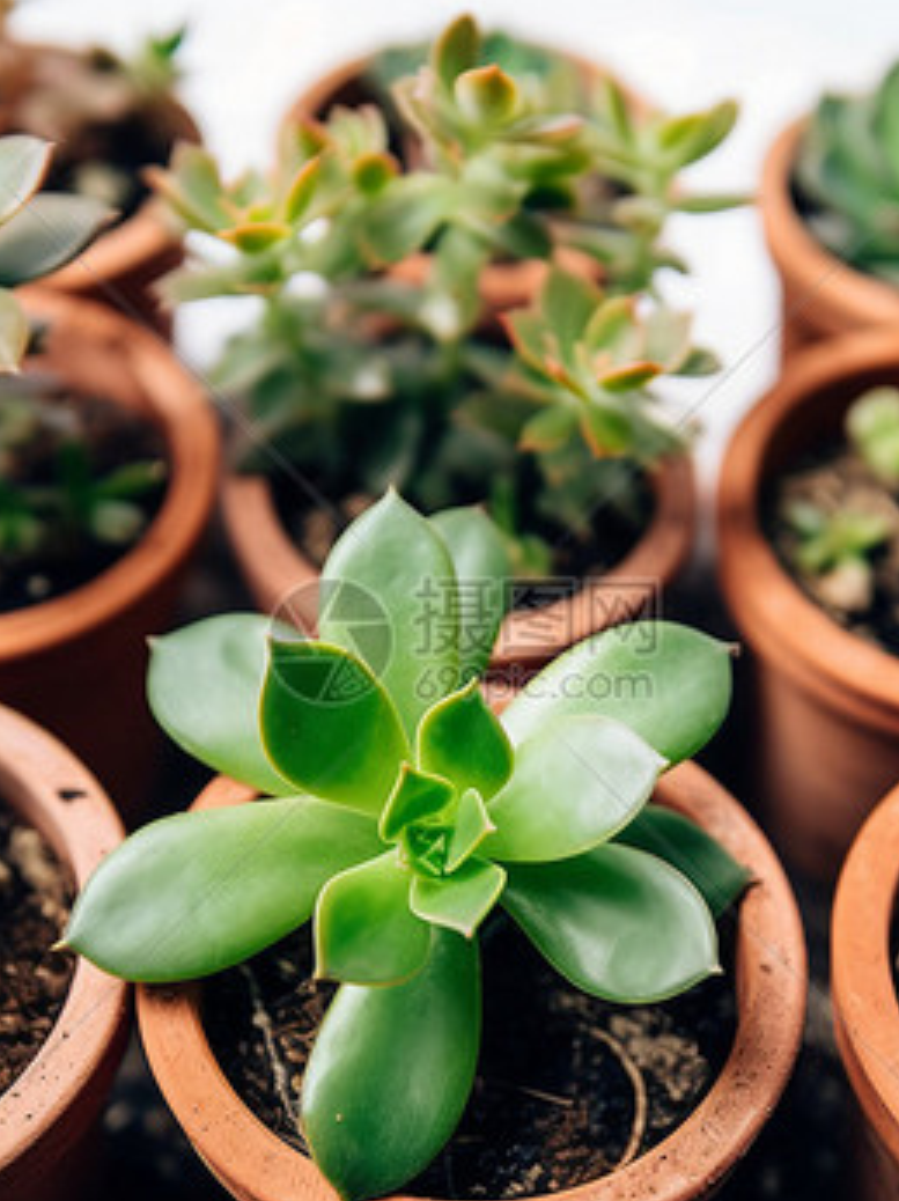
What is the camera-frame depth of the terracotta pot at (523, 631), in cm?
39.6
